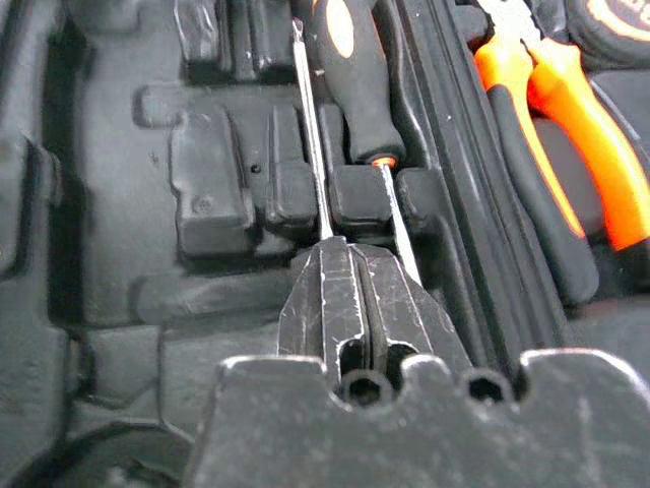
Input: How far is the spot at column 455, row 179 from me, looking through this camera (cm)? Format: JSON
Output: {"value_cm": 12.6}
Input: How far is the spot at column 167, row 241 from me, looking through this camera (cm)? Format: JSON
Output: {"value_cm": 12.6}
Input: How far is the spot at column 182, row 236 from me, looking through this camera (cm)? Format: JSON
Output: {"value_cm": 11.4}
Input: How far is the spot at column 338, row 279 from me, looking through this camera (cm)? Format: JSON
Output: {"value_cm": 7.5}
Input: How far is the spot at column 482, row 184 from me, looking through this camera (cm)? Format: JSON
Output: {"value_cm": 12.6}
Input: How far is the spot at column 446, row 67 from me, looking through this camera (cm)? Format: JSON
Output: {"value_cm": 14.2}
